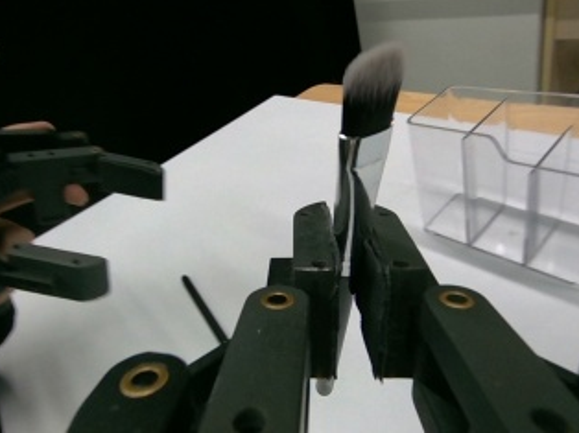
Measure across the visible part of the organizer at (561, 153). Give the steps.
True size ≈ 11.3 cm
Opposite edges: (496, 255), (540, 93)
Size in pixels = √((540 - 496)² + (255 - 93)²) = 168 px
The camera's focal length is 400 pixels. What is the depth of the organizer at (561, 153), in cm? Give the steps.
Distance = focal length · true size / size in pixels = 400 · 11.3 / 168 = 26.9 cm
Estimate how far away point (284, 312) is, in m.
0.066
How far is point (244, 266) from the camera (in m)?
0.361
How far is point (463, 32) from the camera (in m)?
1.450
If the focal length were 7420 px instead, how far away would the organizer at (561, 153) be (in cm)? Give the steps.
Distance = focal length · true size / size in pixels = 7420 · 11.3 / 168 = 499.1 cm
